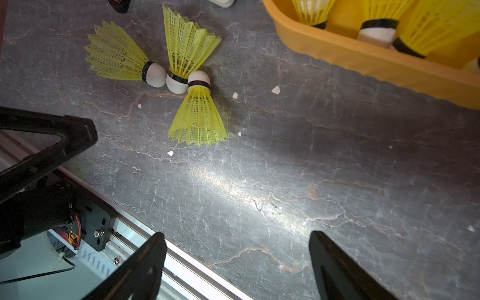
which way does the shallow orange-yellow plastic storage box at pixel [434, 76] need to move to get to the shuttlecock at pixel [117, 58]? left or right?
left

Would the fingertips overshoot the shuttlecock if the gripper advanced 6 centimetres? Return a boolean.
false

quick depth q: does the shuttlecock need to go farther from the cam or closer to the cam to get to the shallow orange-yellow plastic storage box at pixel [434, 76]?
closer

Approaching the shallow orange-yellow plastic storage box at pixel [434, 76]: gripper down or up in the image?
up

